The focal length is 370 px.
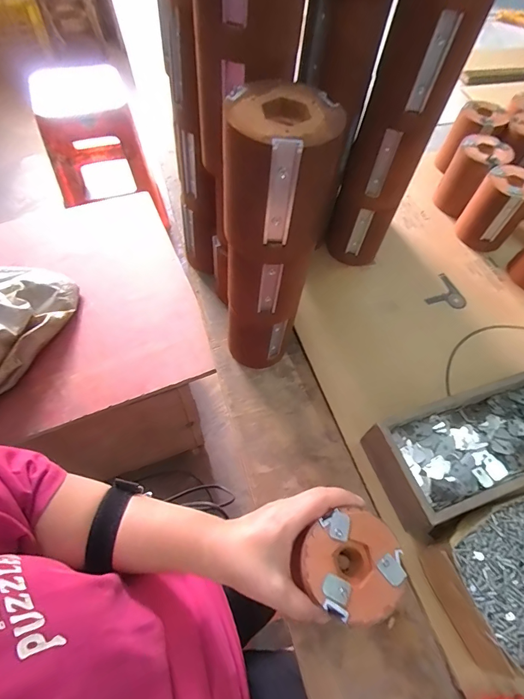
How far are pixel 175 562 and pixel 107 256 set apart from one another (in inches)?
33.51

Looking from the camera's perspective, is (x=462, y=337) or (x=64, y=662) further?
(x=462, y=337)

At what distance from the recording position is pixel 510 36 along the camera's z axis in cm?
101.5

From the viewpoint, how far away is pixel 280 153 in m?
0.226

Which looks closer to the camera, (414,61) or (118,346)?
(414,61)

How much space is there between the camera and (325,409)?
1.481 ft

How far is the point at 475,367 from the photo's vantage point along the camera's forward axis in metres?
0.478

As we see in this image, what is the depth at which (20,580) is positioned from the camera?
8.12 inches

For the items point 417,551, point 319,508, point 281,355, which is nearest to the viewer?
point 319,508

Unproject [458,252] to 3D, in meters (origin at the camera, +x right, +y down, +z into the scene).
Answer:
(0.315, -0.156, 0.589)

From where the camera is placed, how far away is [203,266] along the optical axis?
1.758 ft

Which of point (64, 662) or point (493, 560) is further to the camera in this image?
point (493, 560)

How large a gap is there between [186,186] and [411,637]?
20.91 inches

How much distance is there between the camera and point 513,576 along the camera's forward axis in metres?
0.327

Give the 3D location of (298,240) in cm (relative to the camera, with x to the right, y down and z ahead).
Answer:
(2.9, -8.8, 29.5)

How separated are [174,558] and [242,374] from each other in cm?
22.8

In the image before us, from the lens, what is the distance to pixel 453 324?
51.5 centimetres

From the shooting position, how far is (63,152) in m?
1.228

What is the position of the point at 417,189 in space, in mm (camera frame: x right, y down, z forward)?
(278, -285, 656)

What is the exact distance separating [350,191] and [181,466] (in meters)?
0.894

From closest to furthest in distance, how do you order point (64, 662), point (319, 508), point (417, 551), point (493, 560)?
point (64, 662)
point (319, 508)
point (493, 560)
point (417, 551)

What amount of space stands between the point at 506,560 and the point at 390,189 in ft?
1.344

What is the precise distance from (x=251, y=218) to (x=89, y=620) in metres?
0.282
